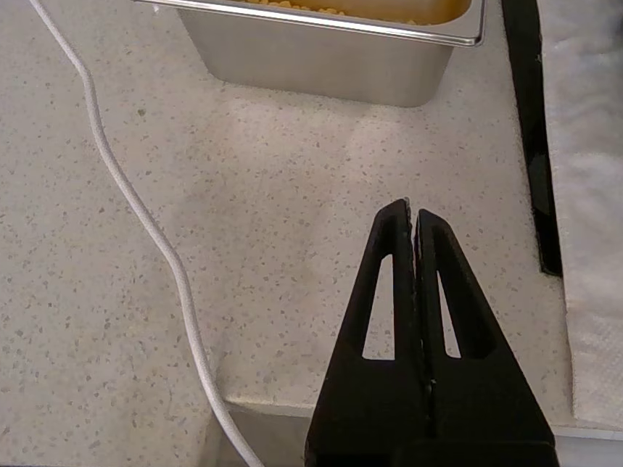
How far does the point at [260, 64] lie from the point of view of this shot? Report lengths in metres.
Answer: 0.382 m
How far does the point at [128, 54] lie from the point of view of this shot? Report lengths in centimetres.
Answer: 44.4 cm
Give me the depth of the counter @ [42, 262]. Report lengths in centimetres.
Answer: 33.1 cm
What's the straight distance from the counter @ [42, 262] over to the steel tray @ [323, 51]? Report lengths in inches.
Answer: 9.6 in
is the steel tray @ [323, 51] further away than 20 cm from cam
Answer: yes
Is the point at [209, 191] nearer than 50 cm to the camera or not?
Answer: yes
